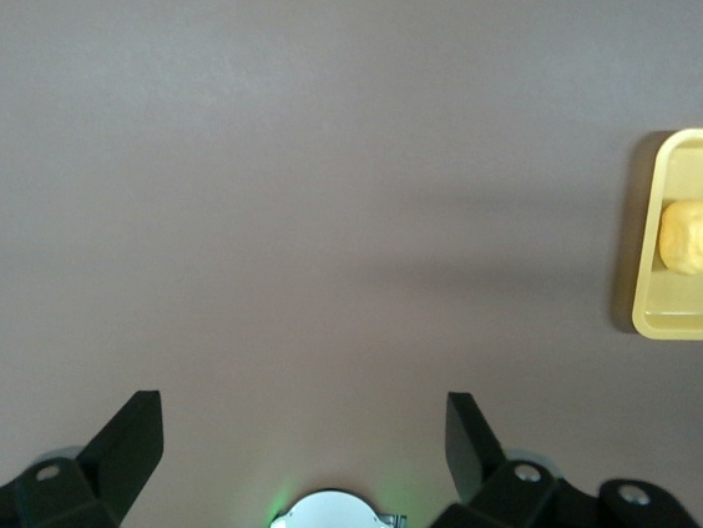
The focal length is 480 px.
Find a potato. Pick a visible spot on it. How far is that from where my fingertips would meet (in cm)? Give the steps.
Where the fingertips would meet: at (305, 424), depth ≈ 16.4 cm
Potato: at (692, 237), depth ≈ 56.8 cm
Forward = object depth - fingertip depth = 56.8 - 16.4 = 40.4 cm
Right of the fingertips ≈ 43.4 cm
Down from the fingertips ≈ -6.6 cm
Total distance = sqrt(forward^2 + right^2 + down^2) = sqrt(40.4^2 + 43.4^2 + (-6.6)^2) = 59.7 cm
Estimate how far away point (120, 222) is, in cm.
64.1
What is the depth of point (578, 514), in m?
0.099
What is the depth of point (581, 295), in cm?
63.0
